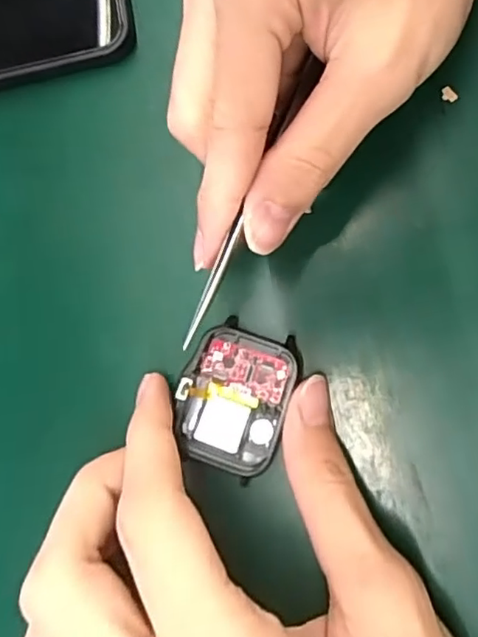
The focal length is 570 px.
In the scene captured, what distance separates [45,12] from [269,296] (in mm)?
156

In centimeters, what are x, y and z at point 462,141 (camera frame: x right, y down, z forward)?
(8.9, -7.0, 20.8)

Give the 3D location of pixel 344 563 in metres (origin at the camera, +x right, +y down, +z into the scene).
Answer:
(0.033, 0.066, 0.186)

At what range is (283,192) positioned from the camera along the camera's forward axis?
17.4 centimetres

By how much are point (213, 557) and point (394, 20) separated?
6.23 inches

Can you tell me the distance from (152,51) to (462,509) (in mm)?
210

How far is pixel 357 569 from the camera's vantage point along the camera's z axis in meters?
0.184

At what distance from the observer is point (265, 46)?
0.152 m

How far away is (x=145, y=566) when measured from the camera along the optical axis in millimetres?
172

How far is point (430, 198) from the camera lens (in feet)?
0.701

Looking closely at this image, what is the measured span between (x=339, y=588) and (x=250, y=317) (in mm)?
89

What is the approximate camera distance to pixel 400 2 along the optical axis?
15.2 centimetres

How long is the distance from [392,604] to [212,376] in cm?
8.6

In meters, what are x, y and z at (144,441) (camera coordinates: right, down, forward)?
(-0.026, 0.033, 0.197)

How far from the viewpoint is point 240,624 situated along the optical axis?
163 millimetres

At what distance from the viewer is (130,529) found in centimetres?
17.8

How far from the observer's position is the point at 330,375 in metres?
0.216
